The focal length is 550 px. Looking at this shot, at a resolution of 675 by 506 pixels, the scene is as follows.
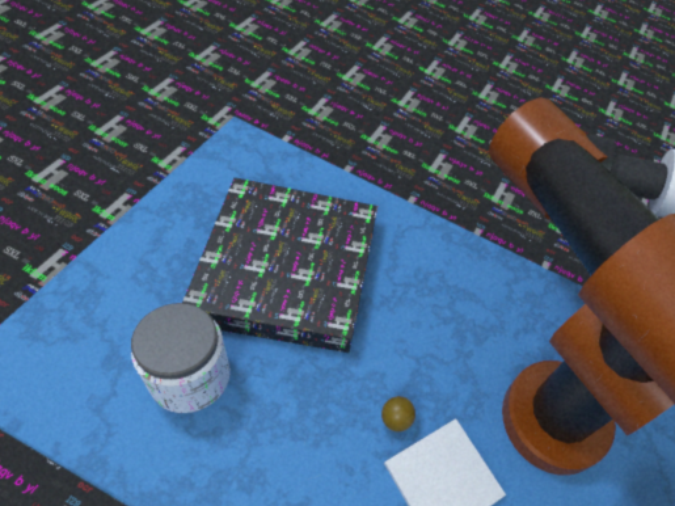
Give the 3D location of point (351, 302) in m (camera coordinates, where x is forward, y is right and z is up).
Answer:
(0.686, 0.019, -0.061)

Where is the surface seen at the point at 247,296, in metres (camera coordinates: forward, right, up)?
(0.683, -0.106, -0.053)

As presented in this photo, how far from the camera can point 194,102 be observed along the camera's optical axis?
1.865 metres

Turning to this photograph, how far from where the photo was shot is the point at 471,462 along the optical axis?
61.1 cm

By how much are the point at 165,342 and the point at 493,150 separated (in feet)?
1.421

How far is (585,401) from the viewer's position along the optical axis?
52.1cm

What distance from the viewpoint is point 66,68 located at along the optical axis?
6.266 feet

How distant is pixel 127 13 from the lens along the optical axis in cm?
210.4

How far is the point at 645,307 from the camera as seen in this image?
14.43 inches

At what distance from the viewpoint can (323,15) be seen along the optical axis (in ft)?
7.253

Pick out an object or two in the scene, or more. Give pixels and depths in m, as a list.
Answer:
- tile (443, 481): 0.598 m
- box (285, 265): 0.712 m
- ball (399, 413): 0.610 m
- jar (181, 357): 0.567 m

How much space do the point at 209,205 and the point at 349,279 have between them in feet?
0.802

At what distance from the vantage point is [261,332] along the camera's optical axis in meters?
0.685
